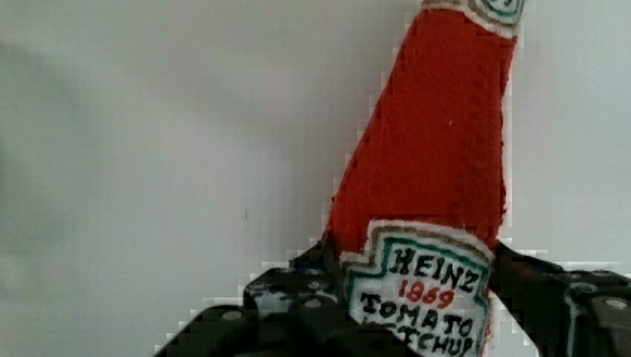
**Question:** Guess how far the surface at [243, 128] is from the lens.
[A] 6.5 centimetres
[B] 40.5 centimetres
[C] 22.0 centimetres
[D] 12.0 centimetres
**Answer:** C

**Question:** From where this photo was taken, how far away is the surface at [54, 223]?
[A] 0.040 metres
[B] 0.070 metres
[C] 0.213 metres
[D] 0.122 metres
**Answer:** C

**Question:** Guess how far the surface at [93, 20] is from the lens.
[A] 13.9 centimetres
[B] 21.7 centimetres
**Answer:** B

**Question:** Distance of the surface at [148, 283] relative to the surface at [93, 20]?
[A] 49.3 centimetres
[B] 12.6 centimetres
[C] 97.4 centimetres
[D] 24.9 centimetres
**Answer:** B

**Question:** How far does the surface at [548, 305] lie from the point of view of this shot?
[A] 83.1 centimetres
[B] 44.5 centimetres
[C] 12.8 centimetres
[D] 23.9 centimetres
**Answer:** C

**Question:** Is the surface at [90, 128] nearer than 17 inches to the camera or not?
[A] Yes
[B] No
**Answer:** A

